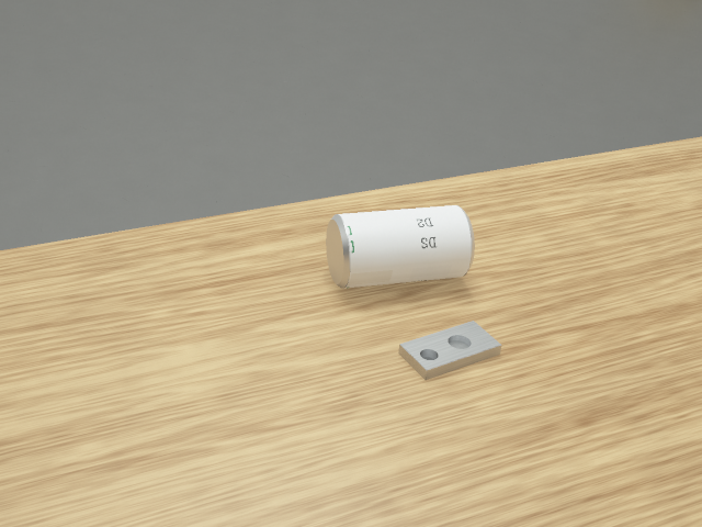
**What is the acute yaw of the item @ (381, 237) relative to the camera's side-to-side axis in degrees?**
~16 deg

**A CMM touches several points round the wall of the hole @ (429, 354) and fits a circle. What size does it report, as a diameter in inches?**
~0.6 inches

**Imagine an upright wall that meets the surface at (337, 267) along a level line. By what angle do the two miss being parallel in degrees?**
~0 deg

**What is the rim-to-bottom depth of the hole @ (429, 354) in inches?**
~0.3 inches

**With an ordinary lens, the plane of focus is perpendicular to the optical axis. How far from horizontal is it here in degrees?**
~58 deg

